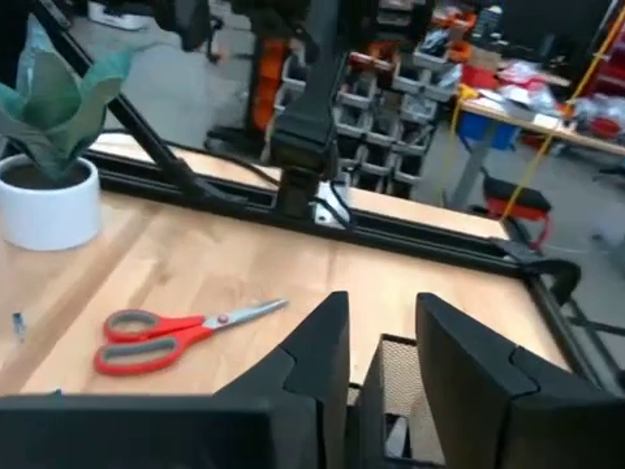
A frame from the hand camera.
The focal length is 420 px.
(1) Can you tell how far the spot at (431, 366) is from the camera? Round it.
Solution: 9 cm
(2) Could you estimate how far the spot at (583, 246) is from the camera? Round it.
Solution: 263 cm
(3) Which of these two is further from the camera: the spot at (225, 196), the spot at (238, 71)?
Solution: the spot at (238, 71)
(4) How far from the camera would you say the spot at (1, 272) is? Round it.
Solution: 43 cm
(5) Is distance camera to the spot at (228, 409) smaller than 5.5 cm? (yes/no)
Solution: yes
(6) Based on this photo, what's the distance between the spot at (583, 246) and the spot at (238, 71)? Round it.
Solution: 245 cm
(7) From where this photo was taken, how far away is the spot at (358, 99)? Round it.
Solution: 201 cm
